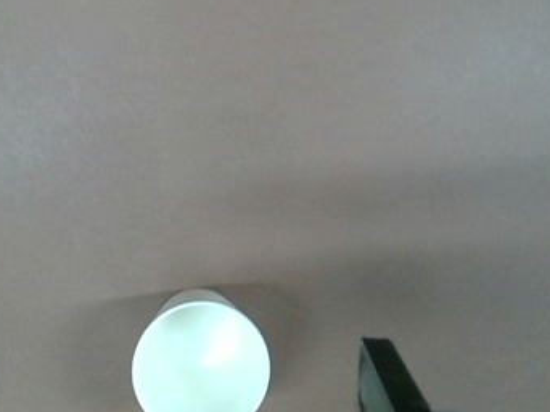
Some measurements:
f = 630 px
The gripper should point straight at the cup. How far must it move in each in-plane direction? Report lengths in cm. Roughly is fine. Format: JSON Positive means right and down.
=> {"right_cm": 1, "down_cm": 11}
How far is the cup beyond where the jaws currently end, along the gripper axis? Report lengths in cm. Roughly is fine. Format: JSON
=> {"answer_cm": 18}
